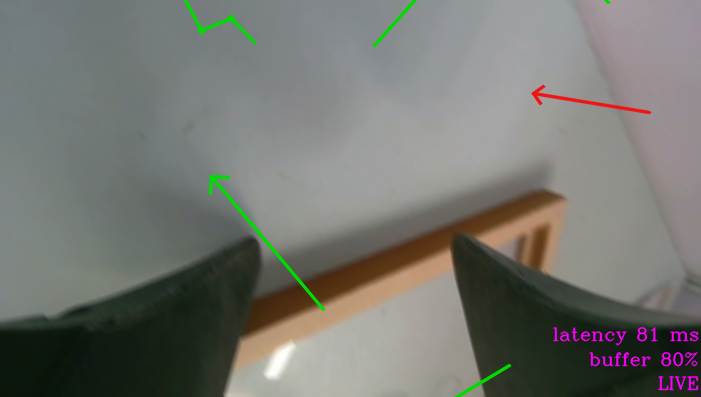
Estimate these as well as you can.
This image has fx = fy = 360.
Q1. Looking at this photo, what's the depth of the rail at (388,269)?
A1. Estimated at 17.7cm.

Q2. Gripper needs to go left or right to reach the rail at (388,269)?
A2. Right.

